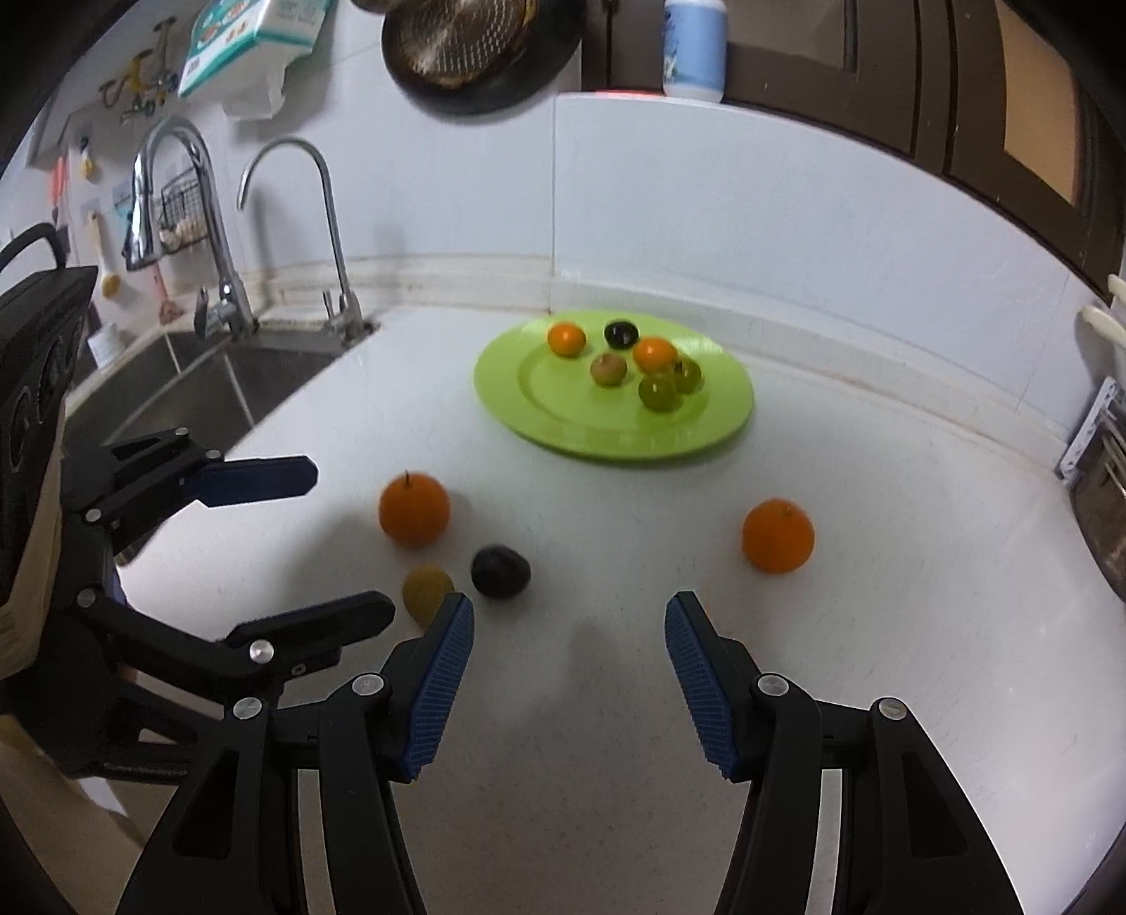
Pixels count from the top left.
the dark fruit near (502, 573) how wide 2.8 cm
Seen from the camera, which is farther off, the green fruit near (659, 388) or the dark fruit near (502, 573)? The green fruit
